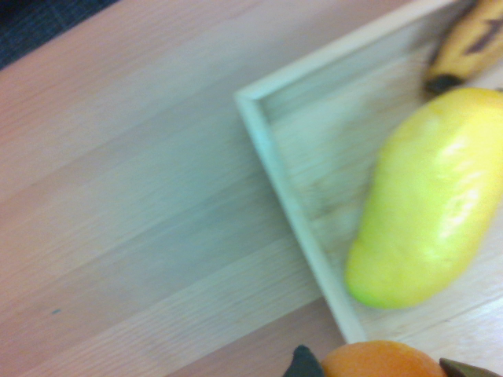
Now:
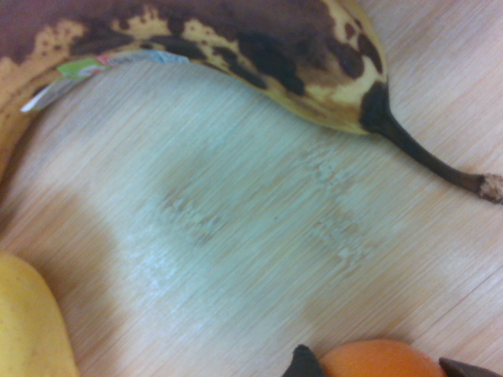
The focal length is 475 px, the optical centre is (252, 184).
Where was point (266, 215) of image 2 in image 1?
out of view
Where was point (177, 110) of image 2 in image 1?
out of view
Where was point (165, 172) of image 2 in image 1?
out of view
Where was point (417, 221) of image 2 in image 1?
out of view
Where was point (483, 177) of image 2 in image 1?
out of view
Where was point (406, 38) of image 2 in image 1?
out of view
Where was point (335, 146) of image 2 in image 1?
out of view
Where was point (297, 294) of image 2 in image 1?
out of view
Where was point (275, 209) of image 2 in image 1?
out of view
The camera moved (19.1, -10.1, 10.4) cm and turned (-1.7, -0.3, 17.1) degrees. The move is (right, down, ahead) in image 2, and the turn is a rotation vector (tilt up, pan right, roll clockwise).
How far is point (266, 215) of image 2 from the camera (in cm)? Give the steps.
Same point in image 1: out of view, so can't triangulate
Depth ≈ 18.5 cm
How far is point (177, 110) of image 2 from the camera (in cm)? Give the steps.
Same point in image 1: out of view, so can't triangulate
Depth ≈ 18.2 cm
